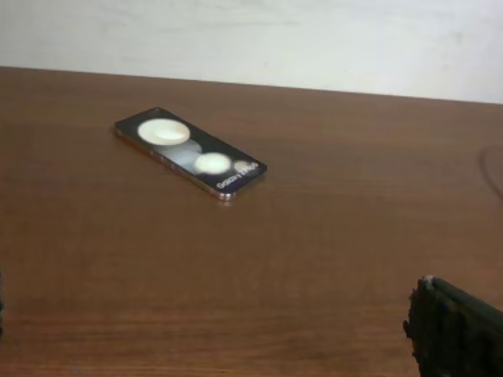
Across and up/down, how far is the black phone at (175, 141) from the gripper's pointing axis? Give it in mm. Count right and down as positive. [-41, 135]
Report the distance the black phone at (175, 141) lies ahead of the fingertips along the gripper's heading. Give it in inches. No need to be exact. 14
